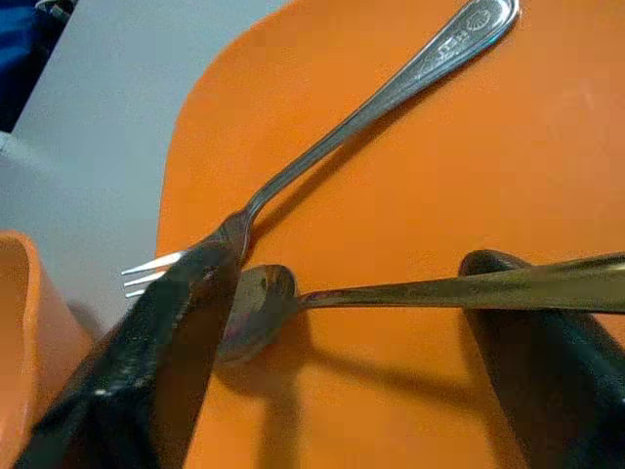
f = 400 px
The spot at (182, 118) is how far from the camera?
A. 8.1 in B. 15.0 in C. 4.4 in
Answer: A. 8.1 in
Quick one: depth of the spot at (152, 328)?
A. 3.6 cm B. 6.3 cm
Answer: B. 6.3 cm
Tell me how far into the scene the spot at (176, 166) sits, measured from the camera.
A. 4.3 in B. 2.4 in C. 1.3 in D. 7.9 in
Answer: D. 7.9 in
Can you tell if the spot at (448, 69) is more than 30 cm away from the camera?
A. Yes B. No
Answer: B. No
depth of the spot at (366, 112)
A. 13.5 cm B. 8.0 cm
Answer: A. 13.5 cm
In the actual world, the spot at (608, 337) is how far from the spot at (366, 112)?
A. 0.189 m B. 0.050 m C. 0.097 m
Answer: C. 0.097 m
